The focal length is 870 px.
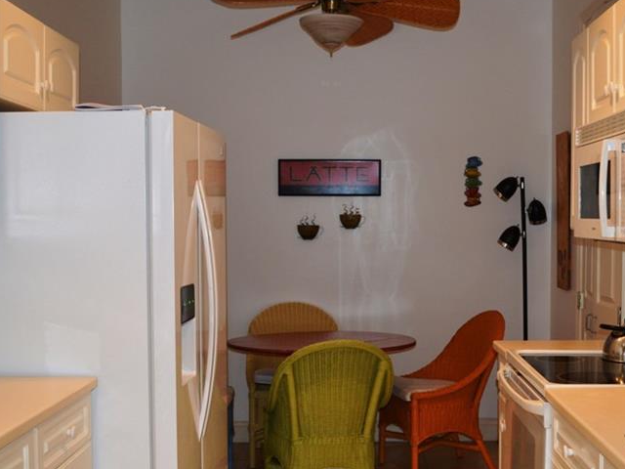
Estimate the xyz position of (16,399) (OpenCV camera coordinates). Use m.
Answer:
(-0.84, 0.47, 2.53)

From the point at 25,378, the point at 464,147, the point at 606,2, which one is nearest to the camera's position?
the point at 25,378

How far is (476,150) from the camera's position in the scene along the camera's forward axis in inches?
216

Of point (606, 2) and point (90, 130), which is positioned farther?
point (606, 2)

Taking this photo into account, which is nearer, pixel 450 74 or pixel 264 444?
pixel 264 444

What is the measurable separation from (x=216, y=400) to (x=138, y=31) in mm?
3008

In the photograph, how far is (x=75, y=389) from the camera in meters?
2.67

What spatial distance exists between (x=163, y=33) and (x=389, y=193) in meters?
1.74

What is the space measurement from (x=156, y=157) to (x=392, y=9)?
1.34 m

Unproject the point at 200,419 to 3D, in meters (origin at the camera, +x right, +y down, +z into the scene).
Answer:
(-0.41, 0.67, 3.18)

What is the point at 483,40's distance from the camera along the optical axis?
5.48 metres

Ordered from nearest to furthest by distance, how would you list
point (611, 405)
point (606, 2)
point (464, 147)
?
point (611, 405), point (606, 2), point (464, 147)

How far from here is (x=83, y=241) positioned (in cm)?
287

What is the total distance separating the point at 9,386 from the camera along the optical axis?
2.70m

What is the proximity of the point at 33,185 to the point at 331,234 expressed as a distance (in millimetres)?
2863

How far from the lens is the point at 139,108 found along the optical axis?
2887mm

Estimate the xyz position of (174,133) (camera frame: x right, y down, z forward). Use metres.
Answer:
(-0.44, -0.33, 2.88)

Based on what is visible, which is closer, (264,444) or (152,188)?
(152,188)

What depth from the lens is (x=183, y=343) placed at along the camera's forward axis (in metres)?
3.02

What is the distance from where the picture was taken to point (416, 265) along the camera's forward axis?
5531mm

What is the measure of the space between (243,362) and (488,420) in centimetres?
163

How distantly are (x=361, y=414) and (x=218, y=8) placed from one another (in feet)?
9.69

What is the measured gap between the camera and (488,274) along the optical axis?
18.0 feet
